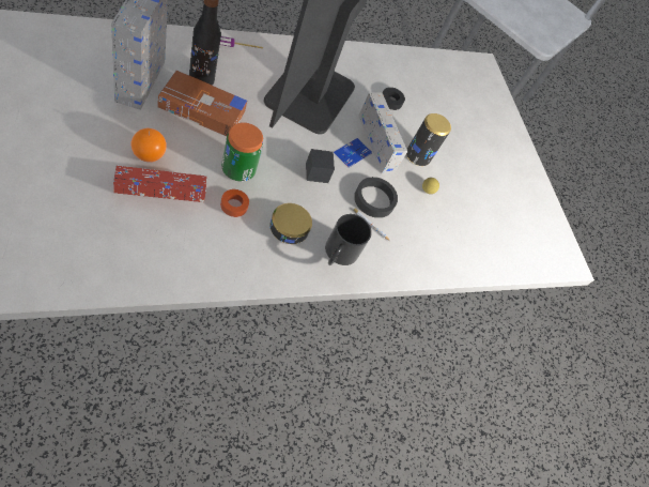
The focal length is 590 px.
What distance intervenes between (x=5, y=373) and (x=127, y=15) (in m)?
0.990

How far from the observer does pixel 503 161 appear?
152.8cm

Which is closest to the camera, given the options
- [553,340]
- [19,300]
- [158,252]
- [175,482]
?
[19,300]

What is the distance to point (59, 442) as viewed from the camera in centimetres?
149.9

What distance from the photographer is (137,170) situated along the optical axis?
1175 millimetres

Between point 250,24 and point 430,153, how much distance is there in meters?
1.431

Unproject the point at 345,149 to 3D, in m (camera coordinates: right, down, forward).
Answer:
(0.051, -0.223, 1.403)

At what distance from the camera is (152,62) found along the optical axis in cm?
127.7

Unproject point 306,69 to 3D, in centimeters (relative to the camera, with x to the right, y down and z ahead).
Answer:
(-3.8, -36.4, 123.6)

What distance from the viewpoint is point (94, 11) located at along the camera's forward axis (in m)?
2.301

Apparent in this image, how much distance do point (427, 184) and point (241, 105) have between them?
0.463 metres

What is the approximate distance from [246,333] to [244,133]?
2.521 ft

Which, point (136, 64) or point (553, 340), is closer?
point (136, 64)

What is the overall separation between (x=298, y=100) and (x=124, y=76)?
1.338 feet

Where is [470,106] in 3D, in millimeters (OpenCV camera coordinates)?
(398, -372, 1607)

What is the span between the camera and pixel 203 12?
1231 mm

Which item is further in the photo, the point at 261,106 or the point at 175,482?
the point at 175,482

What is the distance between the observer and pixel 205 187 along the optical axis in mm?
1197

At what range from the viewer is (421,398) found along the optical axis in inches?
71.84

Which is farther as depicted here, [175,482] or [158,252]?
[175,482]

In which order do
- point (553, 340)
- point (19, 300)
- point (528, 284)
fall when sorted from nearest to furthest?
point (19, 300) < point (528, 284) < point (553, 340)

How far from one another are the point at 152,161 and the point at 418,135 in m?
0.602

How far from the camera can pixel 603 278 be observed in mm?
2285
